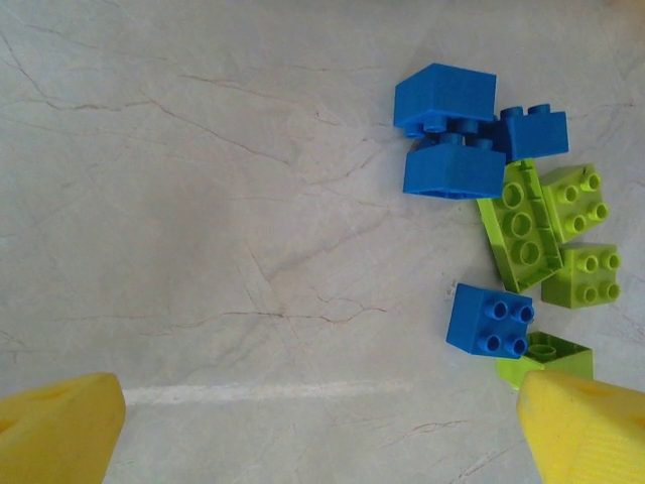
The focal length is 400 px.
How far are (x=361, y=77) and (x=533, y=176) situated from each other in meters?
0.099

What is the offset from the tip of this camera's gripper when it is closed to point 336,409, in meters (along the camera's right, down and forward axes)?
(0.008, 0.044, 0.095)

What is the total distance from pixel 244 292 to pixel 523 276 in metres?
0.143

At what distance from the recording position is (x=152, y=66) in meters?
0.154

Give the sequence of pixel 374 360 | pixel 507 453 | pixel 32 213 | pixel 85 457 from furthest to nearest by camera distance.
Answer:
pixel 507 453 > pixel 374 360 > pixel 32 213 > pixel 85 457

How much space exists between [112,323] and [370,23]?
0.170m

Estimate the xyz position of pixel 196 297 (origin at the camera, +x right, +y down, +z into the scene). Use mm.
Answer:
(-50, 23, 165)

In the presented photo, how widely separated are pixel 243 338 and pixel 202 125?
0.091 meters

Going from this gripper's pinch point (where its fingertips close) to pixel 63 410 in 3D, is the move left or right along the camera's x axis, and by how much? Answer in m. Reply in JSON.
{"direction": "left", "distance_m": 0.048}

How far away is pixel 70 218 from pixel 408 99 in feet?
0.480

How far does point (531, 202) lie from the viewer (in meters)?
0.201

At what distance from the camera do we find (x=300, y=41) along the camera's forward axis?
0.558ft

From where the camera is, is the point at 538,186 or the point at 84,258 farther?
the point at 538,186

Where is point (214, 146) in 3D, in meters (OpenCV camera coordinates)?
(-0.042, -0.040, 0.163)

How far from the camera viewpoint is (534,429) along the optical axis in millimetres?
87

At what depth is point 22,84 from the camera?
14.2cm

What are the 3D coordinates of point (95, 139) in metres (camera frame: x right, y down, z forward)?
(-0.085, -0.040, 0.150)

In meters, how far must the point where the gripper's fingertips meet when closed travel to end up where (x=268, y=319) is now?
0.085

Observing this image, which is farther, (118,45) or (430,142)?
(430,142)

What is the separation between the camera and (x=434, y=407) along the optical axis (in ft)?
0.670

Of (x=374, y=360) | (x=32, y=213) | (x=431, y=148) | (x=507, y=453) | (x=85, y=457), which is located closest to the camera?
(x=85, y=457)

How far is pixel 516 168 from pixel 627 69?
10.5 cm

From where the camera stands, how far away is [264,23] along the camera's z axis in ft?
0.542

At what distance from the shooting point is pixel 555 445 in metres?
0.080

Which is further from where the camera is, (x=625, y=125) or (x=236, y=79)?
(x=625, y=125)

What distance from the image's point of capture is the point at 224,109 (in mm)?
163

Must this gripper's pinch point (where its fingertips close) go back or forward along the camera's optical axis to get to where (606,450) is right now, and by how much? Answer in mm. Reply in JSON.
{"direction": "back", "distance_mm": 26}
